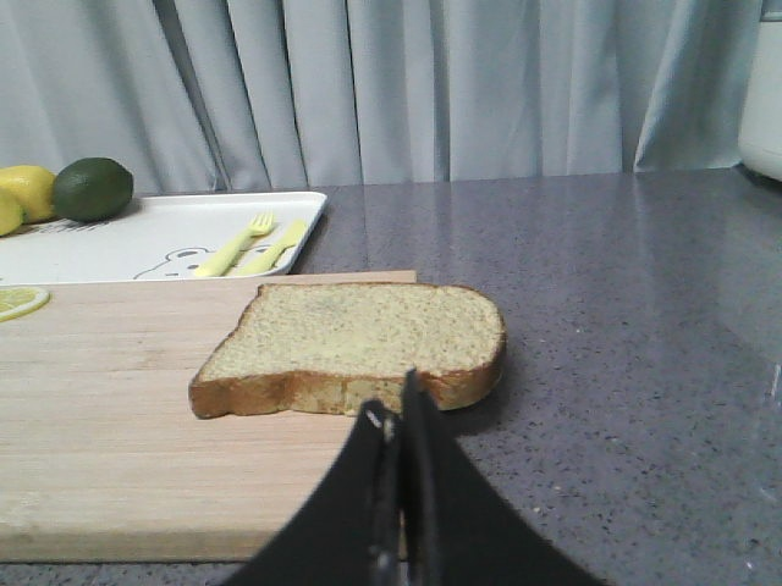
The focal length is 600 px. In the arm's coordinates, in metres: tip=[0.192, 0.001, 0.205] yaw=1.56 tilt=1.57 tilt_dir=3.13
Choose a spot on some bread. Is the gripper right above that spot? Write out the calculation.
Bread: pixel (368, 343)
Where the gripper would land: below the picture
Gap right in the picture: about -0.020 m
Gap up in the picture: about 0.163 m
Picture right, in the arm's axes = (cos(yaw), sin(yaw)) = (cos(1.56), sin(1.56)) = (0.011, 1.000)
Picture up, in the arm's axes = (-sin(yaw), cos(yaw)) = (-1.000, 0.011)
Move = gap right * picture right + gap up * picture up = -0.020 * (0.011, 1.000) + 0.163 * (-1.000, 0.011) = (-0.163, -0.018) m
New position = tip + move = (0.192, 0.001) + (-0.163, -0.018) = (0.029, -0.017) m
Length of the move = sqrt((-0.163)^2 + (-0.018)^2) = 0.164 m
Lined up (within 0.02 m)? 0.164 >= 0.02, so no
